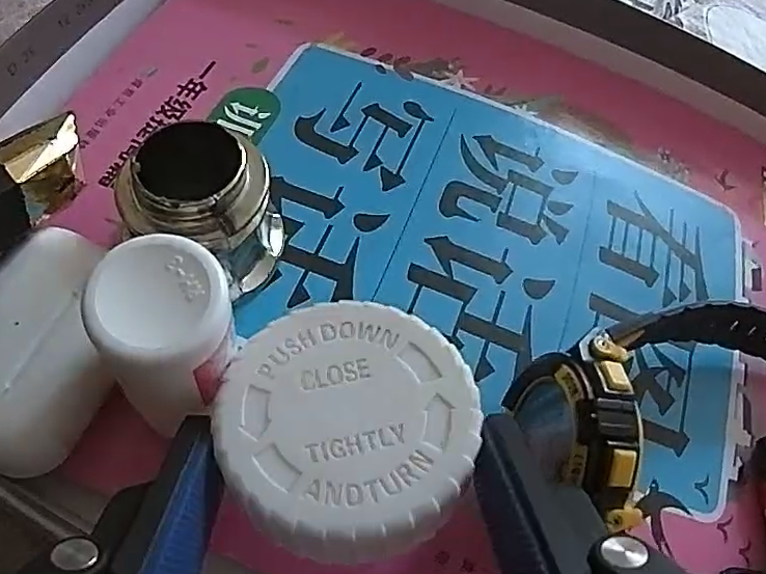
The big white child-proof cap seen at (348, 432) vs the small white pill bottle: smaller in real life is the small white pill bottle.
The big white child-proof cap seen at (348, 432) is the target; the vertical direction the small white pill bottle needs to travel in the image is down.
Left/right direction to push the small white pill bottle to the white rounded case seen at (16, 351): left.
